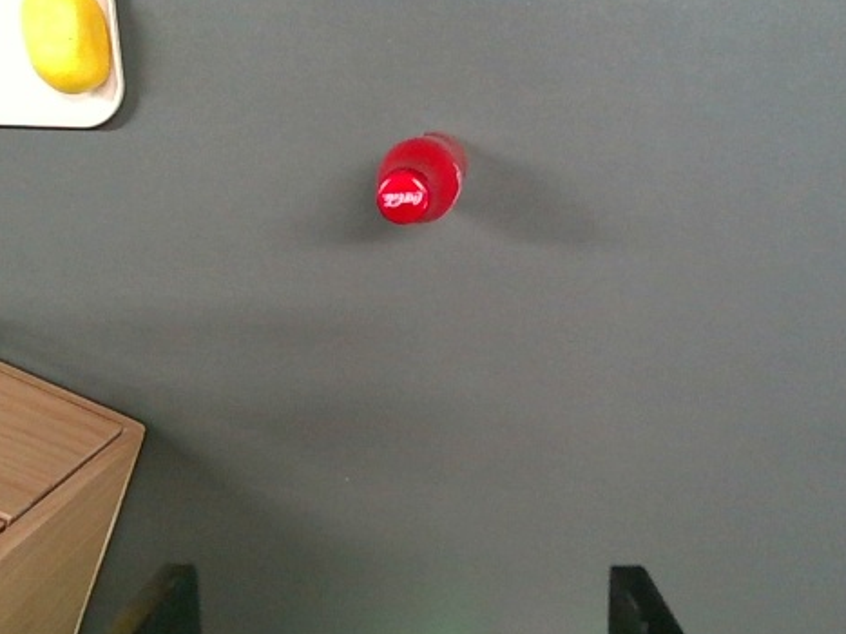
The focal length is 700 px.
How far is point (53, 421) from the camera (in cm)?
57.3
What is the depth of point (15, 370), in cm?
61.1
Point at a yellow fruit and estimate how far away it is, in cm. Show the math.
Pixel: (62, 20)
Edge pixels: (26, 43), (104, 18)
Apparent size = sqrt((104 - 26)**2 + (43 - 18)**2) = 82 px
Real size ~ 5.5 cm
Depth = focal length * real size / apparent size = 700 * 5.5 / 82 = 47.0 cm
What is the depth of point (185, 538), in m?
0.665
